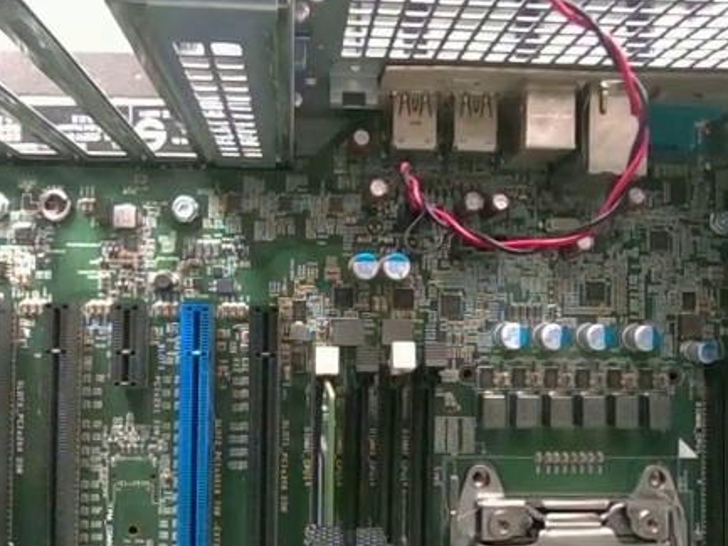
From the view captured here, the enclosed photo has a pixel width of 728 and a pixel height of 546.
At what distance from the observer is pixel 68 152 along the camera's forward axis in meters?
0.191

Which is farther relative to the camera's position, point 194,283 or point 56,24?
point 194,283

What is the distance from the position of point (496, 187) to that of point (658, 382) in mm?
81

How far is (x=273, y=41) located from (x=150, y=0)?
0.071 ft

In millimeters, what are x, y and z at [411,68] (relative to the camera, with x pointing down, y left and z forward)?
(-54, -12, 178)

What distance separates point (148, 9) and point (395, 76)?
9.4cm

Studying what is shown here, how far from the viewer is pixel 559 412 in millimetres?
207

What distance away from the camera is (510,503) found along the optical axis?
0.669 ft

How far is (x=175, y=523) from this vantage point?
19.6 cm

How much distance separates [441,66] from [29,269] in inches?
5.35

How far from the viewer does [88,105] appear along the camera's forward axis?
14.7cm

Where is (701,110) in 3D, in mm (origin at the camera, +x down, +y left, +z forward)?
(-49, -101, 208)

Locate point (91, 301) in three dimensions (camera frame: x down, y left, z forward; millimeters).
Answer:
(9, 84, 198)

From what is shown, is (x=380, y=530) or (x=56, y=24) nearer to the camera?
(x=56, y=24)

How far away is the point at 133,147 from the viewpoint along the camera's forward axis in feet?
0.611

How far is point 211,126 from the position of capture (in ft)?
0.531

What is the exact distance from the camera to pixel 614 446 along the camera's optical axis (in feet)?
0.698

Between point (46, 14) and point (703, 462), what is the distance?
0.220 m

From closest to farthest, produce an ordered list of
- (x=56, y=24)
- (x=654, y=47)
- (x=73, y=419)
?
(x=56, y=24) → (x=654, y=47) → (x=73, y=419)

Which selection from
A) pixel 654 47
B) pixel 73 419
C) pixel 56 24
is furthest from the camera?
pixel 73 419

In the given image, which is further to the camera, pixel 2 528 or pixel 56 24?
pixel 2 528

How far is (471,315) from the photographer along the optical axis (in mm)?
211

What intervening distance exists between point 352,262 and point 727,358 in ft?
0.398
